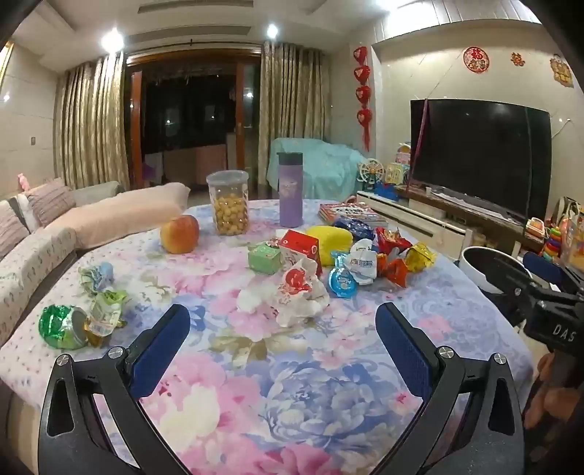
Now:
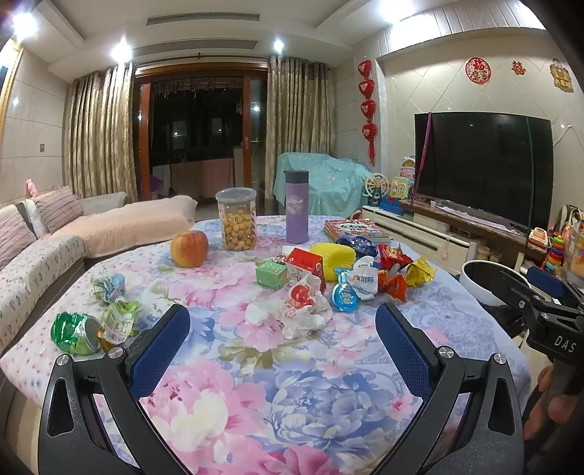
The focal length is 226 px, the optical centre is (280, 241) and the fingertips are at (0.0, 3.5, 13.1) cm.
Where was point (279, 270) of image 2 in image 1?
[272, 254]
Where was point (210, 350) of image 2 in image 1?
[200, 341]
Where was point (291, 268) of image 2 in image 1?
[285, 252]
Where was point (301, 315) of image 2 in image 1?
[296, 302]
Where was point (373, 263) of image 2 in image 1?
[371, 246]
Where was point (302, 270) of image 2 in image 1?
[296, 253]
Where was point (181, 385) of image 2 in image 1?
[170, 379]
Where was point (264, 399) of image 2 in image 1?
[258, 394]
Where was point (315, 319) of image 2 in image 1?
[312, 306]
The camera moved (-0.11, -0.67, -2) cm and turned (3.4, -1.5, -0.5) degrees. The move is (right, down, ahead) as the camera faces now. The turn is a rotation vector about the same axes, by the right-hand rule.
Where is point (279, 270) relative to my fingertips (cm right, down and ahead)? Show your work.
Same point in image 1: (272, 254)
Lens distortion: small
Without the rotation = (272, 254) rotated by (-3.4, 1.5, 0.5) degrees = (278, 267)
Disparity in y = 267 - 270 = -3 px, too small to triangulate
Depth ≈ 39.8 cm
Right of the camera = (x - centre x) × depth / focal length = (279 - 280) × 39.8 / 226 = -0.2 cm
Down from the camera = (y - centre y) × depth / focal length = (270 - 241) × 39.8 / 226 = 5.1 cm
From the fingertips = (right, down, depth) - fingertips = (-0.2, 5.1, 39.8) - (0.0, 3.5, 13.1) = (-0.2, 1.6, 26.7) cm
Between the fingers? no
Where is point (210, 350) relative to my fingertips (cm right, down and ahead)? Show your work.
Same point in image 1: (200, 341)
Lens distortion: too large to triangulate
Depth ≈ 25.6 cm
Right of the camera ≈ -9.1 cm
Down from the camera ≈ 14.1 cm
From the fingertips = (right, down, depth) - fingertips = (-9.1, 14.1, 25.6) - (0.0, 3.5, 13.1) = (-9.1, 10.6, 12.5) cm
Between the fingers? no
